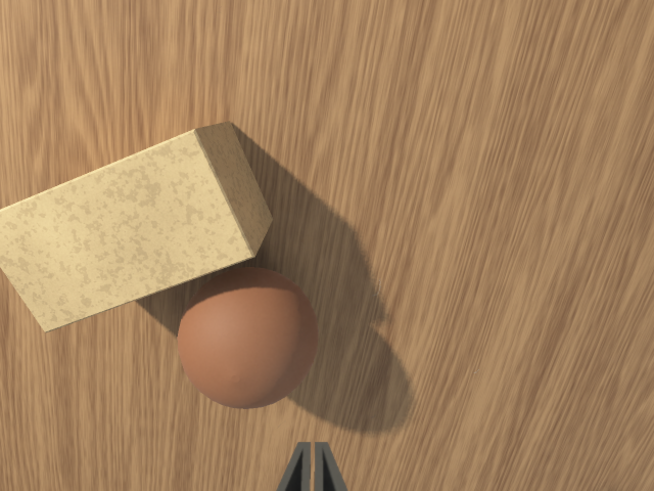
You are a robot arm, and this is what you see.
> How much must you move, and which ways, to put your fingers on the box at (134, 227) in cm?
left 6.9, then up 3.3, then forward 8.2
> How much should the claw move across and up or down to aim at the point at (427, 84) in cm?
right 5.3, then up 8.7
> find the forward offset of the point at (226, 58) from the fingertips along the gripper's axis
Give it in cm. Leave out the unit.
13.8
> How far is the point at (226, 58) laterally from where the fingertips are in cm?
left 4.1
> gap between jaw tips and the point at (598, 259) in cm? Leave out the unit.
20.2
